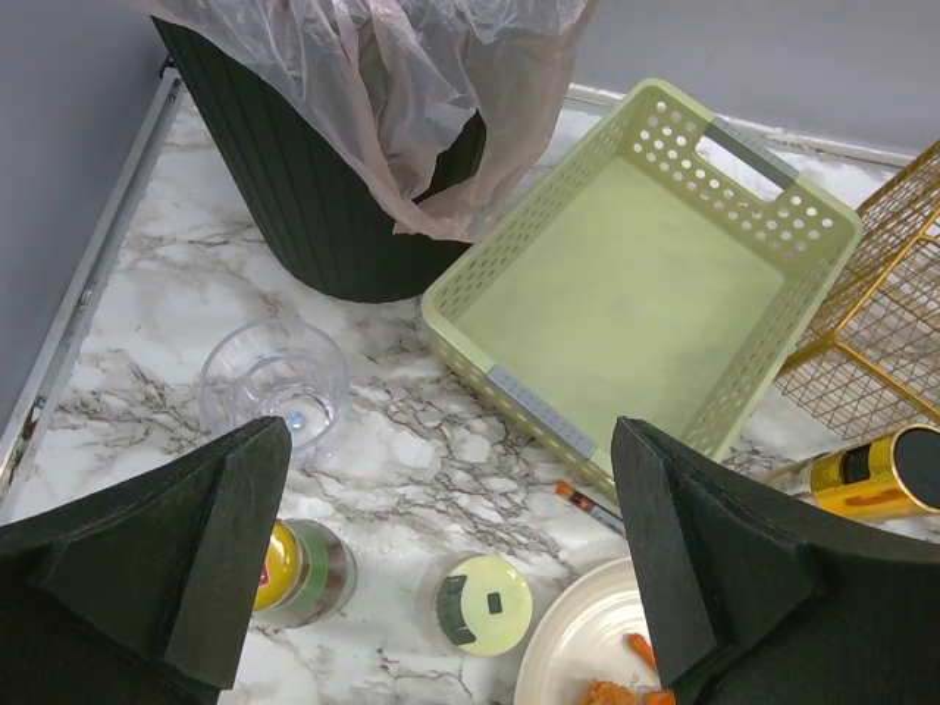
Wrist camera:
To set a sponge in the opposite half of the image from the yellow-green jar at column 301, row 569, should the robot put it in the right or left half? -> Right
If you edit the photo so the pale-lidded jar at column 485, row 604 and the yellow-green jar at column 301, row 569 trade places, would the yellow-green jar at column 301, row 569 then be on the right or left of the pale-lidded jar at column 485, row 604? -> Right
